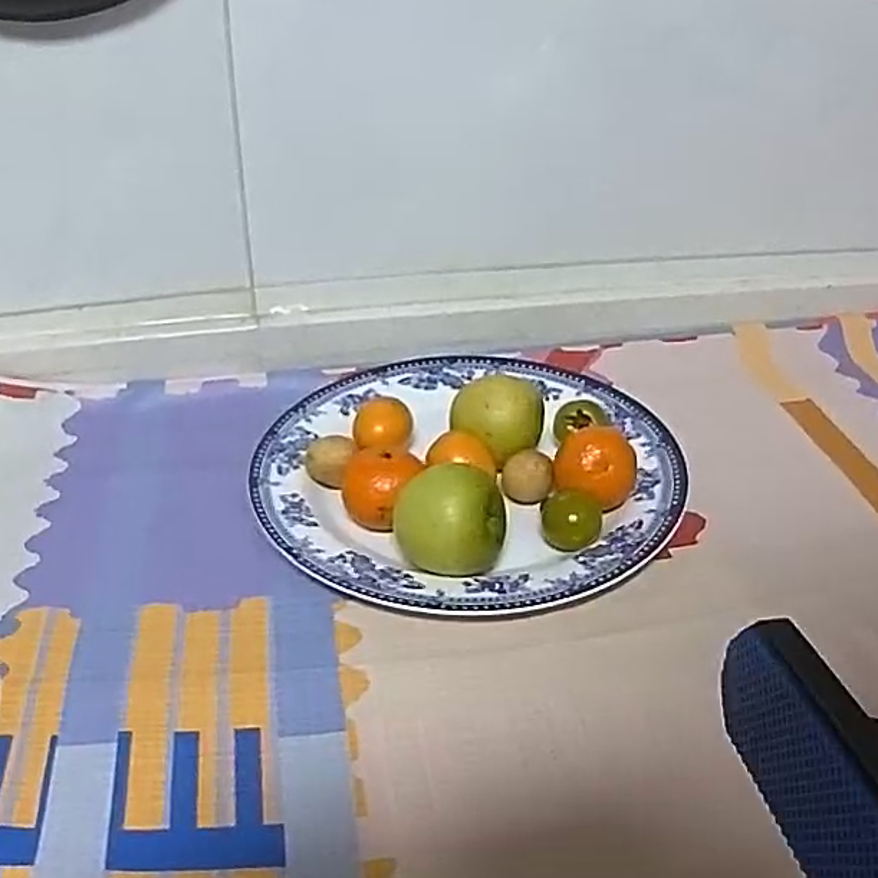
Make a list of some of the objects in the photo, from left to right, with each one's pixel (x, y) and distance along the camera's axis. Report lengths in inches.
blue and white plate: [308, 523], 16.1 in
green apple: [450, 519], 14.2 in
green apple: [506, 411], 17.1 in
green lime: [571, 520], 15.1 in

